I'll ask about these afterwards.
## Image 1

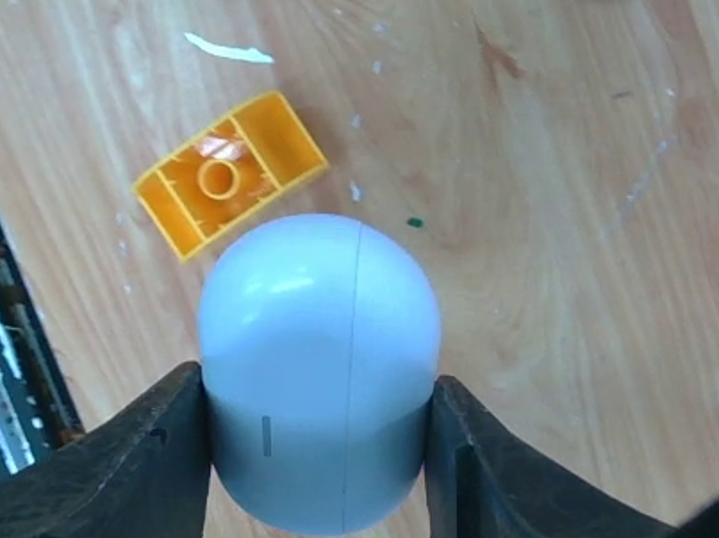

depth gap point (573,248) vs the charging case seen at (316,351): 6.7 in.
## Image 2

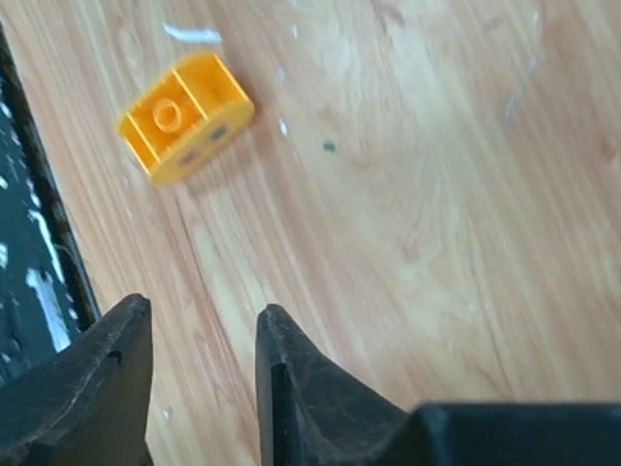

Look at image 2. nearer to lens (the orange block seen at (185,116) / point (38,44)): The orange block seen at (185,116).
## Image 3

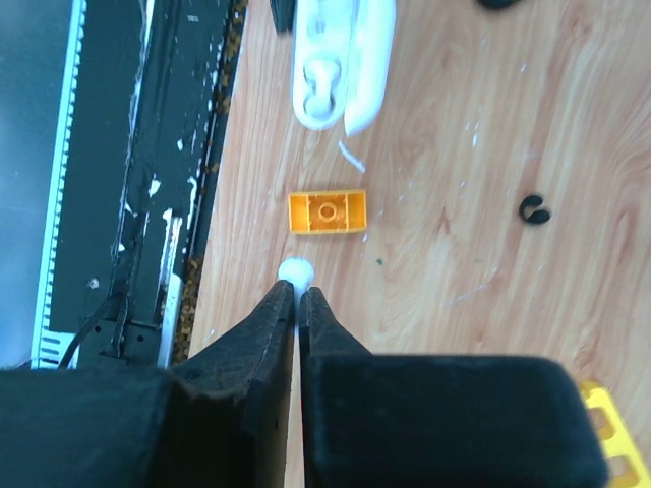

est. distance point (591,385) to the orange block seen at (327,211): 11.4 in.
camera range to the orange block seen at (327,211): 13.9 in.
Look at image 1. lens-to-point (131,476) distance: 3.7 in.
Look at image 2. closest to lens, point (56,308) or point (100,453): Point (100,453).
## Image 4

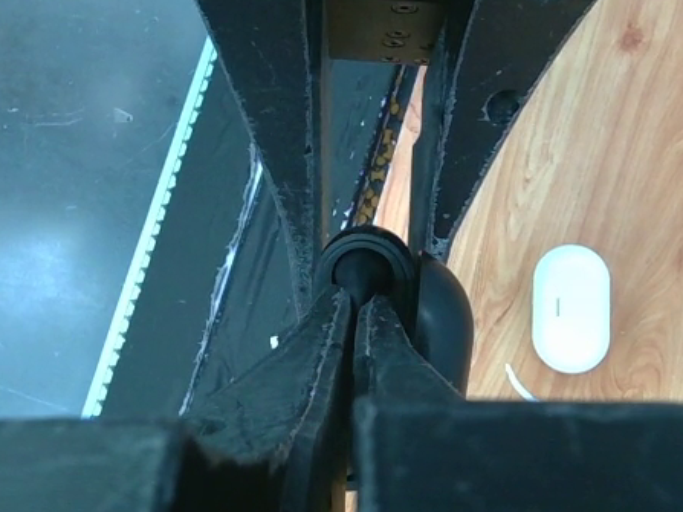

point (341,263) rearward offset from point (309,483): 3.5 in.
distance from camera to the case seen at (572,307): 13.1 in.
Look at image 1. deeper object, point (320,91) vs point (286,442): Point (320,91).
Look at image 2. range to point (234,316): 13.0 in.
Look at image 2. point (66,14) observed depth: 14.0 in.
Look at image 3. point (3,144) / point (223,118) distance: 7.7 in.
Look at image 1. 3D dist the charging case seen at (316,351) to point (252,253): 0.7 in.
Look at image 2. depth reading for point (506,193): 11.6 in.
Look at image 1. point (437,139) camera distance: 11.3 in.
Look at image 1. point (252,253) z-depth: 4.7 in.
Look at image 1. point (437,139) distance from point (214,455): 7.1 in.
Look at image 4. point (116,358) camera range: 16.8 in.
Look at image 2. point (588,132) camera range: 11.2 in.
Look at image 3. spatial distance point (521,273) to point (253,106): 10.9 in.
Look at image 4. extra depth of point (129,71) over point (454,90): 12.4 in.
